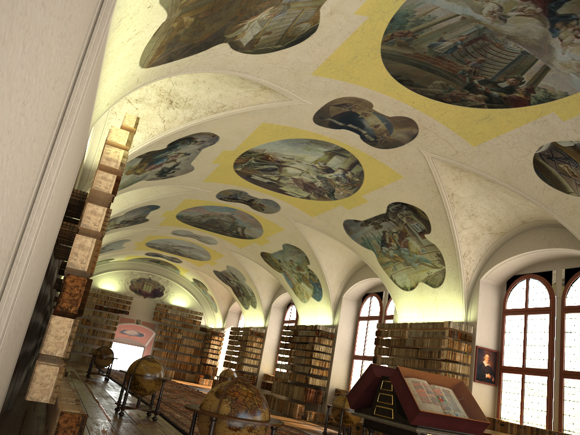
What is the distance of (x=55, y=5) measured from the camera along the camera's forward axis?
82.3 inches

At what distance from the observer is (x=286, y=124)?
40.1 ft

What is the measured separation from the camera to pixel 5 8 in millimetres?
1384

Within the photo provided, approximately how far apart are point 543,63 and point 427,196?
217 inches

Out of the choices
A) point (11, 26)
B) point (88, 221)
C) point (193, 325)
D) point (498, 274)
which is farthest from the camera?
point (193, 325)

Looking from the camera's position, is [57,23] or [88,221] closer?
[57,23]

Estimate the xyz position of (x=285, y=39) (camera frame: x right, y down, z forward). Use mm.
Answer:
(-70, -3108, 8295)

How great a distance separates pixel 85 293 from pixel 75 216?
2.24 metres

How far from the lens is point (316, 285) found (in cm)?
2242

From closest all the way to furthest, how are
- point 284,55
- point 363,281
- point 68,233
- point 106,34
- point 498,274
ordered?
point 106,34 < point 68,233 < point 284,55 < point 498,274 < point 363,281

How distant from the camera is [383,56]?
9231 mm

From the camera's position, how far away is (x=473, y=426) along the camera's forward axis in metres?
7.05

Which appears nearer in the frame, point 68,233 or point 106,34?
point 106,34

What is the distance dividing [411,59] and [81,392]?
13021mm

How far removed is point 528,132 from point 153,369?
9908mm

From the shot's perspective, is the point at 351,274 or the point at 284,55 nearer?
the point at 284,55

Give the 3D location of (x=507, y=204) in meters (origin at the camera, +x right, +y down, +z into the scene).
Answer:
(5.67, -0.61, 13.08)

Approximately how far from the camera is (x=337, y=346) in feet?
69.8

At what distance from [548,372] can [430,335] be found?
3198mm

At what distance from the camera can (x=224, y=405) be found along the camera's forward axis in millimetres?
5999

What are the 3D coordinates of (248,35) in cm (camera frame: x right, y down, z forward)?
(-64, -297, 775)

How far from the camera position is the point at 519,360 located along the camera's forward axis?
13.9 metres

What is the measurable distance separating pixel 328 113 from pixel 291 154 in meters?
2.76
